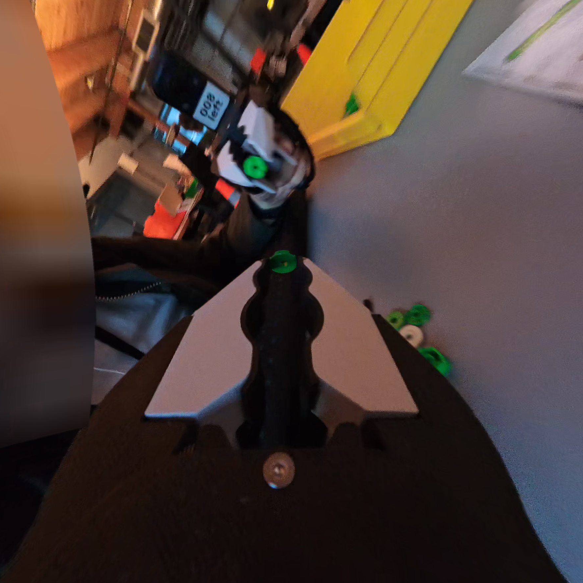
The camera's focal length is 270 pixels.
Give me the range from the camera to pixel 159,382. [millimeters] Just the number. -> 71
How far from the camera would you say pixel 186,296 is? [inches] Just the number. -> 15.7
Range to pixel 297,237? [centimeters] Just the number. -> 36.5
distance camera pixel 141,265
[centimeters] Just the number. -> 41.9
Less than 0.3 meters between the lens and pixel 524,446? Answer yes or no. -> yes
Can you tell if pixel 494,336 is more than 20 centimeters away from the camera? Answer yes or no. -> no
